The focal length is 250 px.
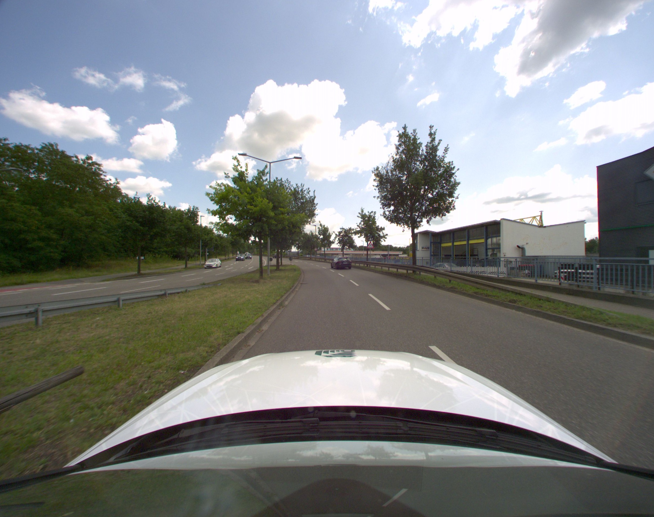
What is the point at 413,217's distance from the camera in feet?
51.3

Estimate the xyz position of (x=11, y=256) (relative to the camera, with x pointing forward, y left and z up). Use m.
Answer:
(23.60, 29.56, 0.22)

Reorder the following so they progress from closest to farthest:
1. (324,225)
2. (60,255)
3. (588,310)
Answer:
1. (588,310)
2. (60,255)
3. (324,225)

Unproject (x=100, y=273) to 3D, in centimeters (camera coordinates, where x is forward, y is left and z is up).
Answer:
(2580, 2337, -152)

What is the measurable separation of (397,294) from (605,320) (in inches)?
213

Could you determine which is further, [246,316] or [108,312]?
[108,312]

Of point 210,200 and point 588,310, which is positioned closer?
point 588,310

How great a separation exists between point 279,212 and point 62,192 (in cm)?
3086

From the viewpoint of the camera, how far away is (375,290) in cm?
1062

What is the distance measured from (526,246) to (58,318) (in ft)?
116

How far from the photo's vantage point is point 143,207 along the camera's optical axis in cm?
2463

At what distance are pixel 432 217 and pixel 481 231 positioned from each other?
725 inches

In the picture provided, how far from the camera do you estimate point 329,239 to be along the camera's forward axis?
173 feet

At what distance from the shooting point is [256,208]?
13.3 meters

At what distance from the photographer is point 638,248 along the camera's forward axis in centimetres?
1454

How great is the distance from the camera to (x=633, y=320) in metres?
4.32

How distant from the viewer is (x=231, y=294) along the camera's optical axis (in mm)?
9799

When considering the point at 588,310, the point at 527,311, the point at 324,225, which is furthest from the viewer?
the point at 324,225

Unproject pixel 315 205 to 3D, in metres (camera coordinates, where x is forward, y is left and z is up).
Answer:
(26.69, 1.18, 5.72)

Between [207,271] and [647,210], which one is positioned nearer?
[647,210]

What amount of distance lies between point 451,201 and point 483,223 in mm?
18456

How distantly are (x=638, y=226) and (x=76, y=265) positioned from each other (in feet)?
166

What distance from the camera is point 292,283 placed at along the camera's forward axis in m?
12.6
